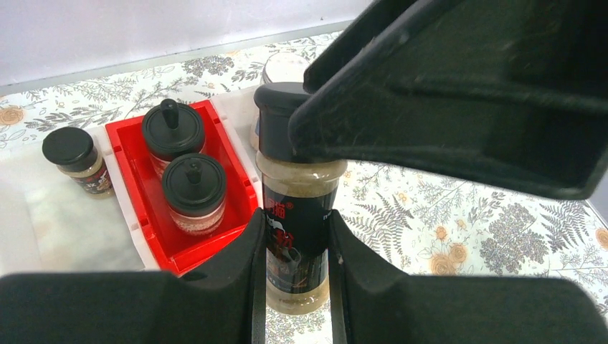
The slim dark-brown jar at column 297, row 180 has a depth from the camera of 11.7 cm.
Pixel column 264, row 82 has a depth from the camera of 33.8 cm.
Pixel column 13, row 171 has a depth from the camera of 32.2 cm.
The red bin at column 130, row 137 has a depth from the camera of 34.8 cm.
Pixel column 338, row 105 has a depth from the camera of 8.9 cm.
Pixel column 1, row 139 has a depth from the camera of 37.8 cm.
